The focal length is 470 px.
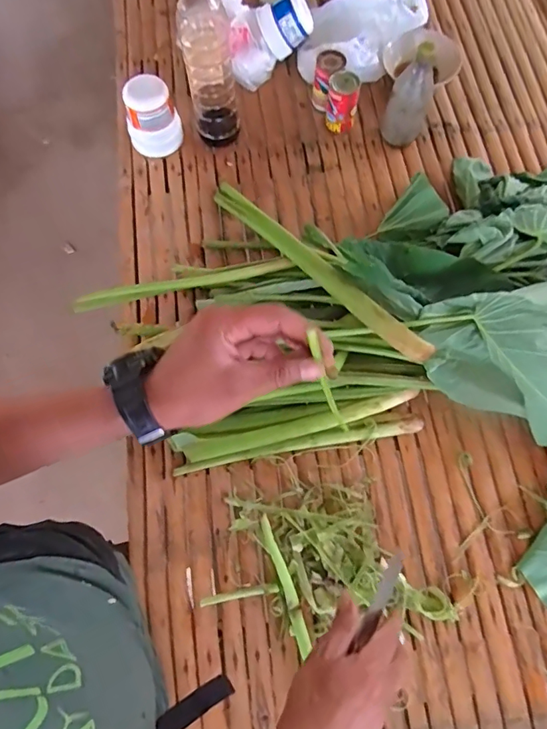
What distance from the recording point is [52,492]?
1.566m

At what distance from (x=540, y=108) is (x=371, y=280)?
22.31 inches

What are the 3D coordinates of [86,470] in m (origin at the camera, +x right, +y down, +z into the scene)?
(-0.648, 0.367, 1.631)

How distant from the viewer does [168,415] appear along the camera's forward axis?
343 millimetres

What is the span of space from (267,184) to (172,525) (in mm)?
587

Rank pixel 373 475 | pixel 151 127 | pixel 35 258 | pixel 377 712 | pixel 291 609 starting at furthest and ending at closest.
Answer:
pixel 35 258
pixel 151 127
pixel 373 475
pixel 291 609
pixel 377 712

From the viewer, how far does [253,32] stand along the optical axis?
34.88 inches

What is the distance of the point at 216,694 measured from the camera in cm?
52.5

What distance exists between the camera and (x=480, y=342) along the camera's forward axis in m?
0.662

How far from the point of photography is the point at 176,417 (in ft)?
1.128

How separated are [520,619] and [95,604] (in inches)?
20.29

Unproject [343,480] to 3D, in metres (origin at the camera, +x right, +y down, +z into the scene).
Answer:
(0.098, 0.162, 0.657)

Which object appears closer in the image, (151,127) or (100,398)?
(100,398)

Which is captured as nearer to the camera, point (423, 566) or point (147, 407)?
point (147, 407)

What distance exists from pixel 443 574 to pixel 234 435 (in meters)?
0.331

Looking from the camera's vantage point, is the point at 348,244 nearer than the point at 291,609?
No

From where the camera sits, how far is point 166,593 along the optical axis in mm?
614

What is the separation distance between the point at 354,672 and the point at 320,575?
203 millimetres

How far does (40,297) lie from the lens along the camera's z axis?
1899 millimetres

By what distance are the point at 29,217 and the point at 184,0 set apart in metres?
1.547

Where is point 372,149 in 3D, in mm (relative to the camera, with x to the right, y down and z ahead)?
(182, -394, 860)

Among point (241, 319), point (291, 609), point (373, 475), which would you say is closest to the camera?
point (241, 319)

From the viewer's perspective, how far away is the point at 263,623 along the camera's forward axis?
0.606 m
